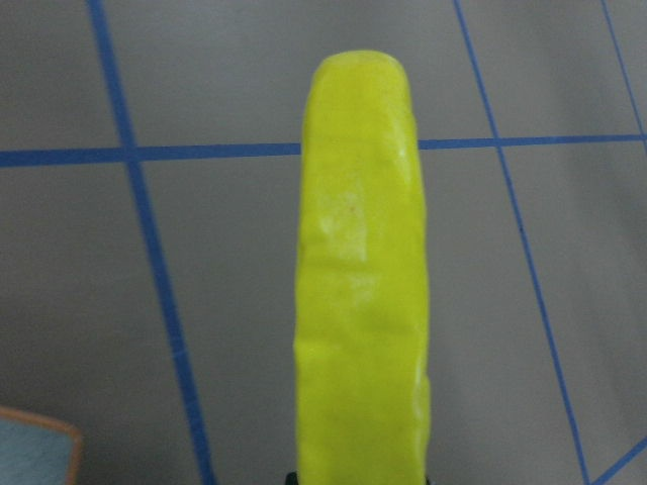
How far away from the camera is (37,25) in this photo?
0.298 m

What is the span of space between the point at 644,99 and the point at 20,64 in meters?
0.885

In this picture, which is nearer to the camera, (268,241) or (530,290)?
(268,241)

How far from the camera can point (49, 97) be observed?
295 millimetres

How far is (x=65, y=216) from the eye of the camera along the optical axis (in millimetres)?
289

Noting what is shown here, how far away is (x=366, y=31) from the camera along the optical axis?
456 millimetres

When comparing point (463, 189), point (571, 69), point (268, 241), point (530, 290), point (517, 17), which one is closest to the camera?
point (268, 241)

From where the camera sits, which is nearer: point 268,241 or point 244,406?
point 244,406

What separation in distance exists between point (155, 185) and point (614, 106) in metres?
0.704

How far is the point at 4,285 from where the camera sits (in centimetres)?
26.6

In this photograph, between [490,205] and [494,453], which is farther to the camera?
[490,205]

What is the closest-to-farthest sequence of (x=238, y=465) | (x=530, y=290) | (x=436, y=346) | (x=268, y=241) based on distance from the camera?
(x=238, y=465)
(x=268, y=241)
(x=436, y=346)
(x=530, y=290)

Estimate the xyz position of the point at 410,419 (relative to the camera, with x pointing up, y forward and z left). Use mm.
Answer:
(-47, 127, -24)

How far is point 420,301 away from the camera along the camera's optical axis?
13.2cm

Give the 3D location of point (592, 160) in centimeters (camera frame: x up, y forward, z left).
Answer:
(11.7, 64.9, -37.3)

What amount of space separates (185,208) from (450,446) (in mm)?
310

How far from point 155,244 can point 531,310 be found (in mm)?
405

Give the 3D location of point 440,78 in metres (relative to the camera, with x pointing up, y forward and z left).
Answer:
(0.178, 0.503, -0.125)

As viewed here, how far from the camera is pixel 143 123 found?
0.324 metres

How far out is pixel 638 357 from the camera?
2.056ft

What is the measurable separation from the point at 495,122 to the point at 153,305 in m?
0.430

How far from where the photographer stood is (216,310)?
0.330 meters

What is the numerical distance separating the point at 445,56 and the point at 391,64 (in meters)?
0.415
